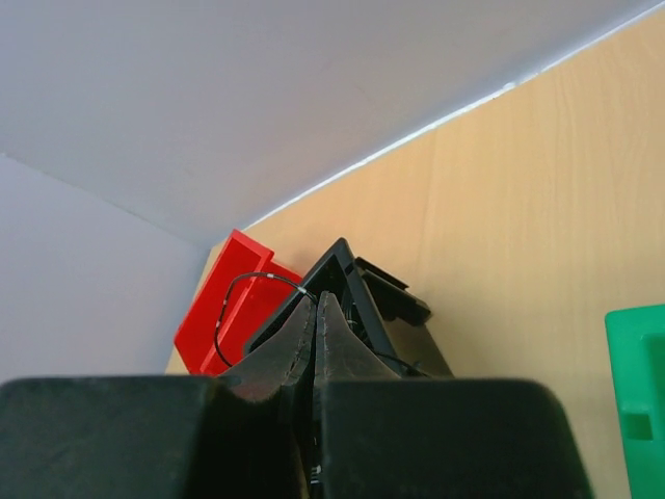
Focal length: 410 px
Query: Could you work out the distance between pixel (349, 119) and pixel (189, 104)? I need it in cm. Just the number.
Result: 18.0
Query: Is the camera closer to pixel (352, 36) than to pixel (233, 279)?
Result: yep
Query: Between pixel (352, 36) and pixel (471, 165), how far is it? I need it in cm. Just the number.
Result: 14.4
